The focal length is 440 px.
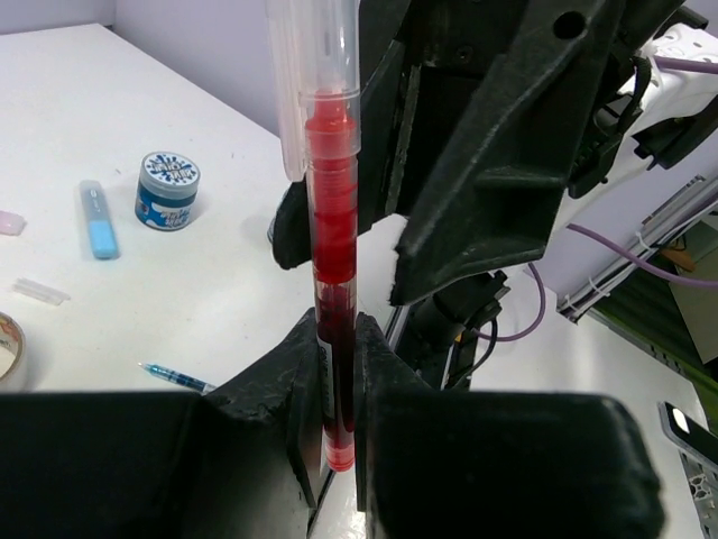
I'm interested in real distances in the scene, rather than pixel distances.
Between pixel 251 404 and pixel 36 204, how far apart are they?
53.0 centimetres

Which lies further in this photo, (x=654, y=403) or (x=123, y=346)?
(x=654, y=403)

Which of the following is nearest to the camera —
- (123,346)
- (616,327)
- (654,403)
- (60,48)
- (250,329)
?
(123,346)

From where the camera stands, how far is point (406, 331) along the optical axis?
57.7 centimetres

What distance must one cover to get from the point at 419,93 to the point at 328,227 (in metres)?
0.075

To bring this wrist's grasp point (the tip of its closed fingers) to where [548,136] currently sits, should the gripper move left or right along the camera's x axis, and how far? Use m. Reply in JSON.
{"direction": "right", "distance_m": 0.061}

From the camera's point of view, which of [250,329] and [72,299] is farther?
[250,329]

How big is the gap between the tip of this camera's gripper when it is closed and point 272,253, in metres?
0.449

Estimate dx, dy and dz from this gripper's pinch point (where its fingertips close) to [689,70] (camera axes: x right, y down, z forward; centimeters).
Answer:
(25.2, -16.8, 17.5)

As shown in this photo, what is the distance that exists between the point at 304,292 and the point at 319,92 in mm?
493

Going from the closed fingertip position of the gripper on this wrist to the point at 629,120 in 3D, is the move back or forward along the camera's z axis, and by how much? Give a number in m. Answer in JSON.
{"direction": "forward", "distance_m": 0.110}

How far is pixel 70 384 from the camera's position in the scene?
0.371m

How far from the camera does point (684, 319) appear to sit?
10.785ft

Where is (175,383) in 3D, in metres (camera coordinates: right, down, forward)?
(-0.172, 0.103, 0.411)

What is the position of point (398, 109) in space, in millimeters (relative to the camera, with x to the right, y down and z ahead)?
(12, -50, 133)

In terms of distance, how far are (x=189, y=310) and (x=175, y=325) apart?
0.079ft

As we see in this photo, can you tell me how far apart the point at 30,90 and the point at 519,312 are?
79.6 cm

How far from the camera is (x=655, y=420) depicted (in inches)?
28.33

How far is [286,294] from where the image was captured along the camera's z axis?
21.56 inches

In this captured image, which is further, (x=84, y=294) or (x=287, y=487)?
(x=84, y=294)

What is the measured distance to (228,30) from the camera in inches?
29.52

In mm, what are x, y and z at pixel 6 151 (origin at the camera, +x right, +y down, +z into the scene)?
(-407, -141, 503)

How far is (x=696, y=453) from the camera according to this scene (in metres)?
0.692

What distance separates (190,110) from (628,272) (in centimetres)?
77.9

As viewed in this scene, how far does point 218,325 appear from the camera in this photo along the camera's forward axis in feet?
1.560

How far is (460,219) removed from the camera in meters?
0.103

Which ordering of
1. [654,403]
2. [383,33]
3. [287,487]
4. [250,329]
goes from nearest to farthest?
[287,487] → [383,33] → [250,329] → [654,403]
